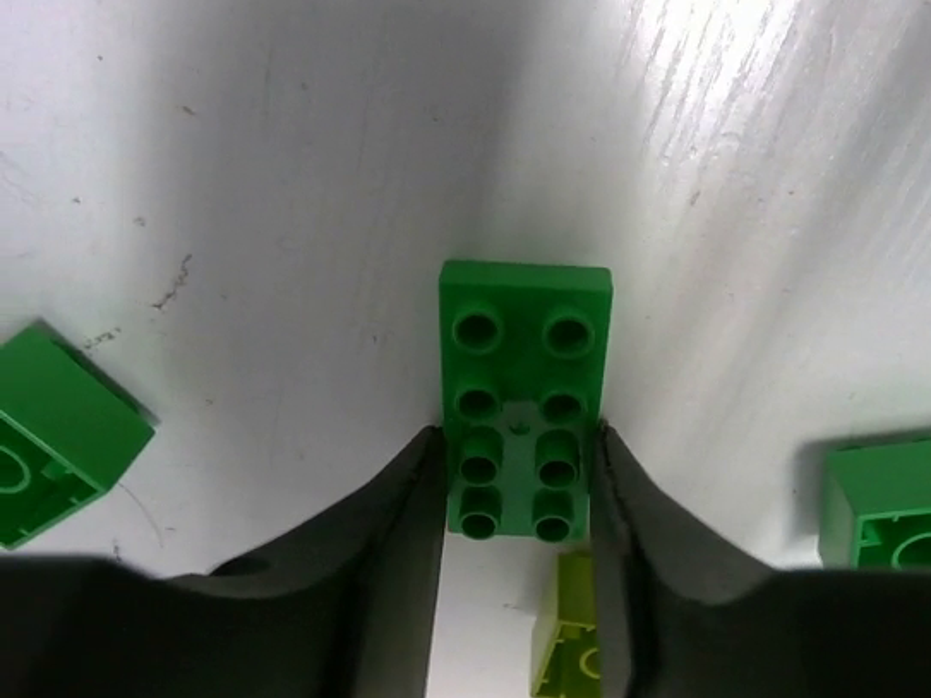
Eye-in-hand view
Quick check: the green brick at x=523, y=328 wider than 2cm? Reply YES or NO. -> YES
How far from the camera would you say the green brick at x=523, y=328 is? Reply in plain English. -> Measured from the camera, the green brick at x=523, y=328 is 12.4cm away.
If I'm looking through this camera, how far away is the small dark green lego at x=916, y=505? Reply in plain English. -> From the viewpoint of this photo, the small dark green lego at x=916, y=505 is 12.9cm away.
